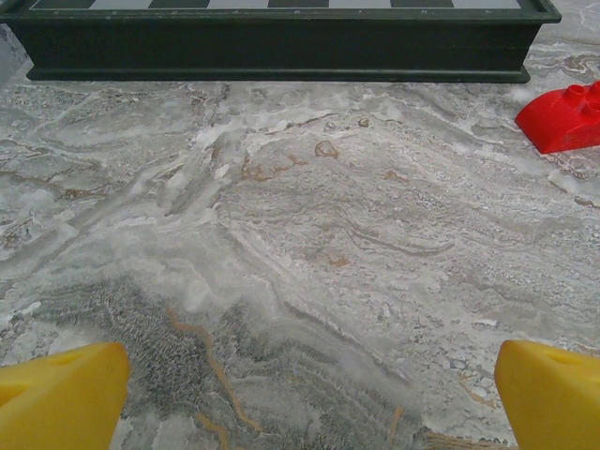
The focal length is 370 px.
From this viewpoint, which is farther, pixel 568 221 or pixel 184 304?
pixel 568 221

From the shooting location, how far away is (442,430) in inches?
5.12

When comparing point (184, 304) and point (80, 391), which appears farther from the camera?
point (184, 304)

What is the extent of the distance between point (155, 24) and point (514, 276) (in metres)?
0.25

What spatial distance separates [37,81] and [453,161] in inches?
11.65

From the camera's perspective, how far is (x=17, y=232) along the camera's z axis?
0.614 feet

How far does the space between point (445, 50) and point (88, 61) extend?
0.24m

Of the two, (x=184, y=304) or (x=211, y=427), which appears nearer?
(x=211, y=427)

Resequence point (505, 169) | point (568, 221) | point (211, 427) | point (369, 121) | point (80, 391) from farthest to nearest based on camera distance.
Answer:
point (369, 121), point (505, 169), point (568, 221), point (211, 427), point (80, 391)

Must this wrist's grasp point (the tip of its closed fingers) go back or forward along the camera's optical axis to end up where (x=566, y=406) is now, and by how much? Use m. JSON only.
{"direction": "back", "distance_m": 0.024}

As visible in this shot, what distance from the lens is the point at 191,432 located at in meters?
0.13

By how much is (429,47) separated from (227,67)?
13.6 centimetres

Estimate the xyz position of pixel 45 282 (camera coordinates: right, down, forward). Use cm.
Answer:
(-12.1, 2.7, 16.9)

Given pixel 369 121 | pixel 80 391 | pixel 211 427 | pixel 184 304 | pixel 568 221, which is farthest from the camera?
pixel 369 121

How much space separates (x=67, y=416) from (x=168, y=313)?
8.7 cm

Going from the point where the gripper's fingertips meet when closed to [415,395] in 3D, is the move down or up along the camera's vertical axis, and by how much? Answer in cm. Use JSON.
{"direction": "down", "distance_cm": 2.9}

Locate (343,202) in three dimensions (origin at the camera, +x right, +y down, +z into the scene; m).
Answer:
(0.020, -0.012, 0.192)

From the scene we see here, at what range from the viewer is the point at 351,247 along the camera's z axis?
176mm

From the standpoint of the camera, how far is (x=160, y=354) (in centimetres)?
14.8

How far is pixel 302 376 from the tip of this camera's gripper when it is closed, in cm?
5.5

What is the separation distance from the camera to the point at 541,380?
0.250 feet

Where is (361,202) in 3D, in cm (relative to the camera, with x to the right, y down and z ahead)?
(3.0, -1.2, 19.2)

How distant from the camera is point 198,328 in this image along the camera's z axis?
155 millimetres

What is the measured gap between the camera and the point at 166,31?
0.24m

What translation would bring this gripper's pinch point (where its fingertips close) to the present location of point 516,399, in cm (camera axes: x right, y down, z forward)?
(4.8, 0.6, -0.8)

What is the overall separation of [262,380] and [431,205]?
11.8 centimetres

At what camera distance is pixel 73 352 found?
0.274 ft
